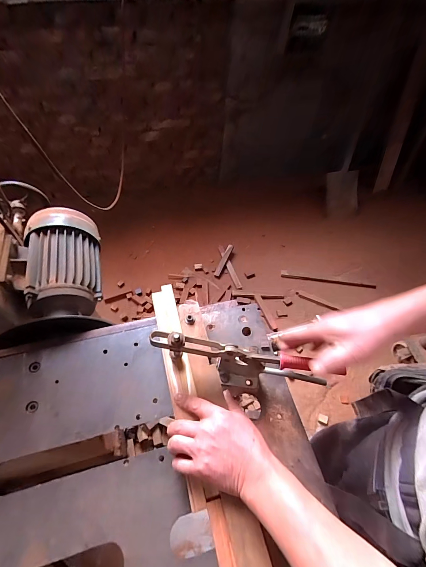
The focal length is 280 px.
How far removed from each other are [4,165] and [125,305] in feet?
3.278

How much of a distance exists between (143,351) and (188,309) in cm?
10.9

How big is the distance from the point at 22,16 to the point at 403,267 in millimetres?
2192

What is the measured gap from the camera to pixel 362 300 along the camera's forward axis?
1.502 m

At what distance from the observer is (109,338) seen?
51.3 centimetres

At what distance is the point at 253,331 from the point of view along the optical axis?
535 millimetres

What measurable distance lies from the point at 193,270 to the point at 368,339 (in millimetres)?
1268

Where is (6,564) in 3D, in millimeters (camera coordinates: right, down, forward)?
(-253, 345, 347)

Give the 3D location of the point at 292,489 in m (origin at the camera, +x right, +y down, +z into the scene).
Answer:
(0.090, 0.233, 0.320)

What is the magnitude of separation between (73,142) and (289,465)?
1710 mm

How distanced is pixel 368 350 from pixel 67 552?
449 millimetres

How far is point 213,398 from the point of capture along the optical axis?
1.401 ft

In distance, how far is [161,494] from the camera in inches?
15.41

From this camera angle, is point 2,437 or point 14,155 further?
point 14,155

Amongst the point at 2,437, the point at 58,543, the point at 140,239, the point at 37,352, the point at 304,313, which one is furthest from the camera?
the point at 140,239

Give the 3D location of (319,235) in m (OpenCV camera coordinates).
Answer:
(0.653, -0.297, 1.733)

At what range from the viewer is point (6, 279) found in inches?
22.17

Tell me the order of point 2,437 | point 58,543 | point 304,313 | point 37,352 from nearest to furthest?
point 58,543, point 2,437, point 37,352, point 304,313

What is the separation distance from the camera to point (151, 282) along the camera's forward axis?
156.6cm

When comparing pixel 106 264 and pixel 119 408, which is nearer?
pixel 119 408

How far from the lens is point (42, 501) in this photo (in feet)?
1.254

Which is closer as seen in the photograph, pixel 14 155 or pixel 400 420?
pixel 400 420

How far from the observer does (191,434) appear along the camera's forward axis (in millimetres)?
379
